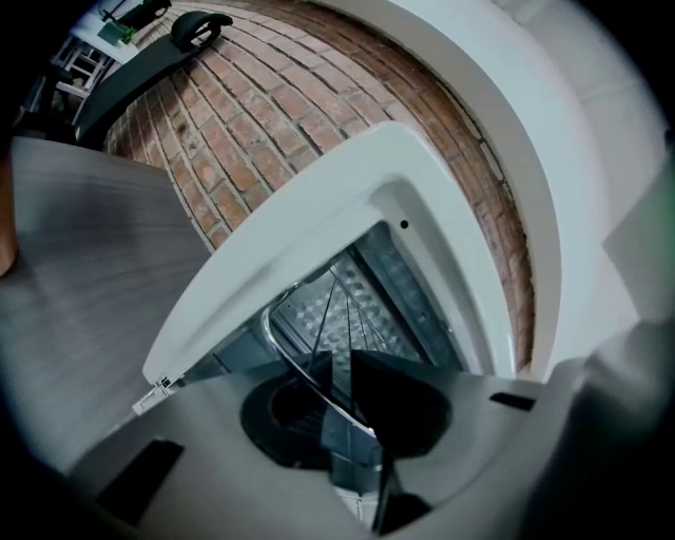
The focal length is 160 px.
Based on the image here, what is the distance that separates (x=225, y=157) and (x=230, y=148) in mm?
24

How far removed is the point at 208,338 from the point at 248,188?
314mm

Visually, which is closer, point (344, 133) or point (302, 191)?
point (302, 191)

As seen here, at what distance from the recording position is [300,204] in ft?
0.15

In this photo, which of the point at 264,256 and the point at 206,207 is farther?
the point at 206,207

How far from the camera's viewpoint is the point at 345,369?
0.33 metres

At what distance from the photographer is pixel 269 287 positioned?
0.204 feet

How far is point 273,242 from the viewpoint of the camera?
0.05 metres

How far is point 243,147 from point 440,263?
1.327 ft

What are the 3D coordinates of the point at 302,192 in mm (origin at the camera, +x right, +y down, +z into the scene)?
(-11, -25, 45)

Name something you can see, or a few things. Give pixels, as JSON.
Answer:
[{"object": "wire rack", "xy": [338, 317]}]

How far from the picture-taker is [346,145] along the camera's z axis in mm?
42

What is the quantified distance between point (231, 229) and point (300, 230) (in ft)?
1.08

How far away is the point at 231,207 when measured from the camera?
27.8 cm

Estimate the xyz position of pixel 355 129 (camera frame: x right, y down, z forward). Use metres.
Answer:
(0.033, -0.289, 0.255)

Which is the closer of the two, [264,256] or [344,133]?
[264,256]

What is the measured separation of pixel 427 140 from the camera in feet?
0.86

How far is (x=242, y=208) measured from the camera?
0.28 m
